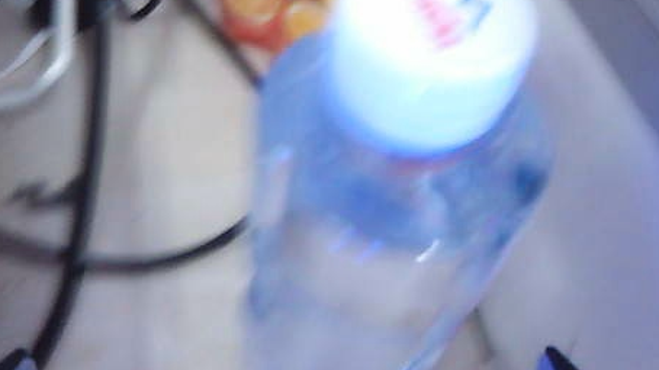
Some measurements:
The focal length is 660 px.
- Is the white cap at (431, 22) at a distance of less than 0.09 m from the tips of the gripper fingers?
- yes
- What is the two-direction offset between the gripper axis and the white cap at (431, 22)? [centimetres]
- right by 2.1 cm and up by 3.7 cm
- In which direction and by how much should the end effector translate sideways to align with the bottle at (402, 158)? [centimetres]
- right by 1.8 cm
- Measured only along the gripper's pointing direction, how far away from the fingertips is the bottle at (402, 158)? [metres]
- 0.026 m
